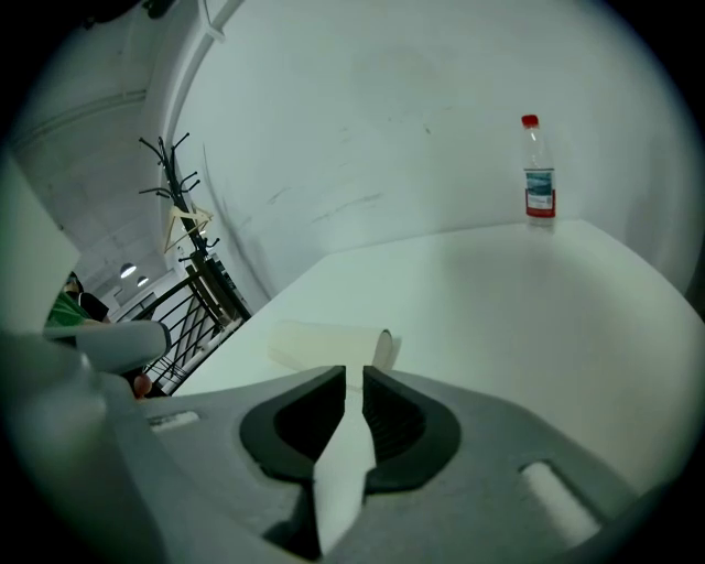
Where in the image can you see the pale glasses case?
(325,345)

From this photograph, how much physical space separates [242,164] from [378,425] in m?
0.964

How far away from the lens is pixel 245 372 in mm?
218

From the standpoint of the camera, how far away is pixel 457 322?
0.589ft

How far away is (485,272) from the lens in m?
0.225

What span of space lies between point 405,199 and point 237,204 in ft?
2.853

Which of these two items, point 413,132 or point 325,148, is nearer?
point 413,132

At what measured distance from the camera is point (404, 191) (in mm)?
409

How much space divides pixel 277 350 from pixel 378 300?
17.5 cm

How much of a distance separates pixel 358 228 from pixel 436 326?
422 millimetres

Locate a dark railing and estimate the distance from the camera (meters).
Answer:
[205, 314], 2.526 meters

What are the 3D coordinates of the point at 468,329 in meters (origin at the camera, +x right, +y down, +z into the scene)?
(0.134, 0.058, 0.164)

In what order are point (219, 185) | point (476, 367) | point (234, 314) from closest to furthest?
1. point (476, 367)
2. point (219, 185)
3. point (234, 314)

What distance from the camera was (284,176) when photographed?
1.794 feet

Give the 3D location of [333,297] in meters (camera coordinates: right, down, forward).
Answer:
(-0.039, 0.037, 0.337)

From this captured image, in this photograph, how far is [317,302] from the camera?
1.130 feet

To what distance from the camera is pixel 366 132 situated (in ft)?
1.188

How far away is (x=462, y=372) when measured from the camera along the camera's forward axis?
0.428 feet

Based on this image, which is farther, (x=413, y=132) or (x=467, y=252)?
(x=413, y=132)

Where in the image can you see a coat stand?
(182, 198)
